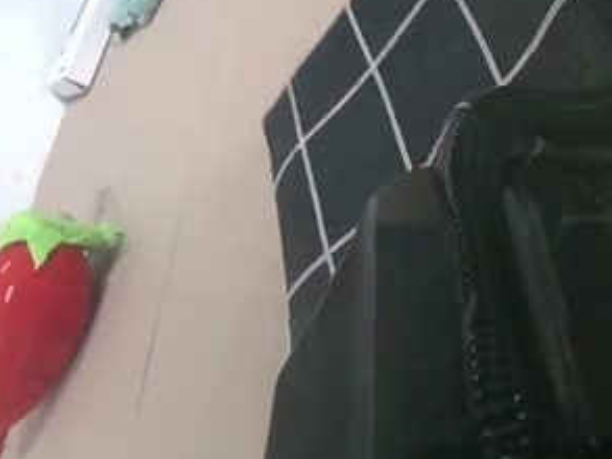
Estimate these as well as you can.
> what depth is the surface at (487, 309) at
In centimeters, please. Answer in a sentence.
The distance from the camera to the surface at (487, 309) is 6.4cm.
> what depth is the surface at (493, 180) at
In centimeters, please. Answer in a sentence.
The distance from the camera to the surface at (493, 180) is 8.0cm.
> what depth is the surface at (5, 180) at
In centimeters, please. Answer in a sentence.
The distance from the camera to the surface at (5, 180) is 75.8cm.
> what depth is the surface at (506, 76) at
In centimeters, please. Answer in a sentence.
The distance from the camera to the surface at (506, 76) is 15.5cm.
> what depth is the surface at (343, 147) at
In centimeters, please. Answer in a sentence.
The distance from the camera to the surface at (343, 147) is 21.0cm.
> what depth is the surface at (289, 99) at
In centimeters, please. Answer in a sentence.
The distance from the camera to the surface at (289, 99) is 24.8cm.
